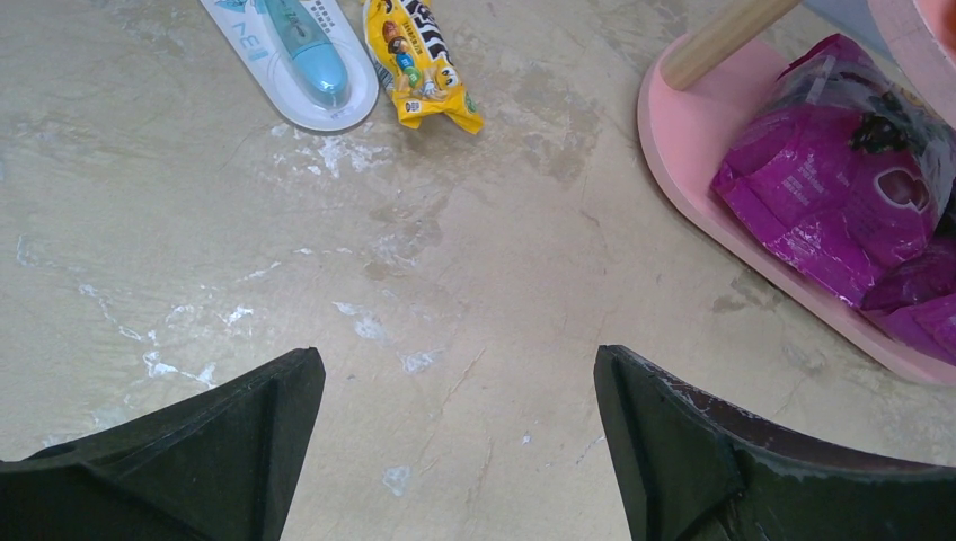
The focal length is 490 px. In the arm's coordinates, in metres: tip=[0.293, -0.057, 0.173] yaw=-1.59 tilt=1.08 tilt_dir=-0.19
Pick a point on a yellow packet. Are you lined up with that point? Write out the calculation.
Yellow packet: pixel (419, 78)
Where the gripper would land if lowered vertically: (393, 371)
Error right in the image ≈ 0.005 m
Error up in the image ≈ 0.181 m
Image right, in the arm's axes = (cos(yaw), sin(yaw)) = (cos(-1.59), sin(-1.59)) = (-0.019, -1.000)
Image up, in the arm's axes = (-sin(yaw), cos(yaw)) = (1.000, -0.019)
Move = error right · image right + error up · image up = 0.005 · (-0.019, -1.000) + 0.181 · (1.000, -0.019) = (0.181, -0.008) m
Goal = tip + move = (0.293, -0.057) + (0.181, -0.008) = (0.474, -0.065) m
Distance to move = √(0.181² + (-0.008)²) = 0.181 m
Lined up (within 0.02 m)? 0.181 ≥ 0.02, so no
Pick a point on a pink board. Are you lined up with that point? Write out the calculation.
Pink board: pixel (691, 121)
Where the gripper would land if lowered vertically: (393, 371)
Error right in the image ≈ 0.211 m
Error up in the image ≈ 0.187 m
Image right, in the arm's axes = (cos(yaw), sin(yaw)) = (cos(-1.59), sin(-1.59)) = (-0.019, -1.000)
Image up, in the arm's axes = (-sin(yaw), cos(yaw)) = (1.000, -0.019)
Move = error right · image right + error up · image up = 0.211 · (-0.019, -1.000) + 0.187 · (1.000, -0.019) = (0.183, -0.215) m
Goal = tip + move = (0.293, -0.057) + (0.183, -0.215) = (0.476, -0.272) m
Distance to move = √(0.183² + (-0.215)²) = 0.282 m
Lined up (within 0.02 m)? 0.282 ≥ 0.02, so no
